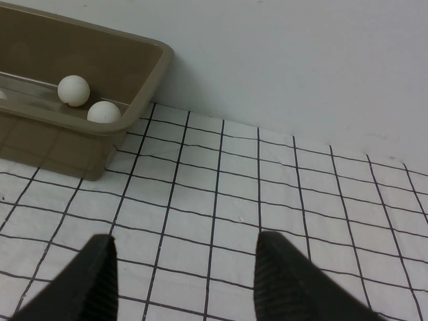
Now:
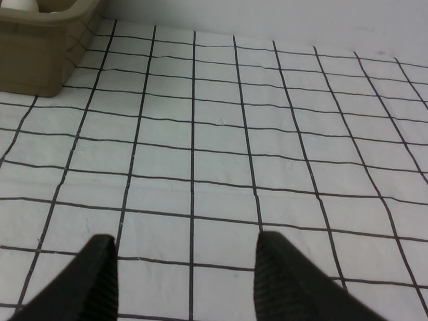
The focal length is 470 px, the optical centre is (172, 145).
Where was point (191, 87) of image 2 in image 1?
[215, 179]
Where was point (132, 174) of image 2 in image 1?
[157, 266]
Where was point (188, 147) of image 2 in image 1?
[207, 243]
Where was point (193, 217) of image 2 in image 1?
[206, 315]
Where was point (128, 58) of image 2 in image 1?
[162, 144]
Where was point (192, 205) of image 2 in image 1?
[207, 303]
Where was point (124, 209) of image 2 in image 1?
[149, 301]
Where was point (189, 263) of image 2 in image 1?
out of view
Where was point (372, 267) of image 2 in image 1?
out of view
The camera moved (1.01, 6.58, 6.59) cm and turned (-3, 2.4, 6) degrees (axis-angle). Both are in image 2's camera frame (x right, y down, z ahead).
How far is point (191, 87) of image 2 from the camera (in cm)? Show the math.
In image 1: (215, 179)
Lens distortion: small
Without the rotation = (215, 179) rotated by (3, -2.4, -6) degrees = (197, 151)
Shift in y = 151 - 87 = 64 px
Pixels from centre = 151 - 145 = 6 px
Depth = (focal length · move down - pixels from centre · move ahead) / shift = (470 · 6.58 - 6 · 6.59) / 64 = (3092.6 - 39.54) / 64 = 3053.06 / 64 = 47.7 cm
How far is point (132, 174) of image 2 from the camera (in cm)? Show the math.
In image 1: (157, 266)
Lens distortion: small
Without the rotation = (157, 266) rotated by (3, -2.4, -6) degrees = (149, 242)
Shift in y = 242 - 174 = 68 px
Pixels from centre = 242 - 145 = 97 px
Depth = (focal length · move down - pixels from centre · move ahead) / shift = (470 · 6.58 - 97 · 6.59) / 68 = (3092.6 - 639.23) / 68 = 2453.37 / 68 = 36.1 cm
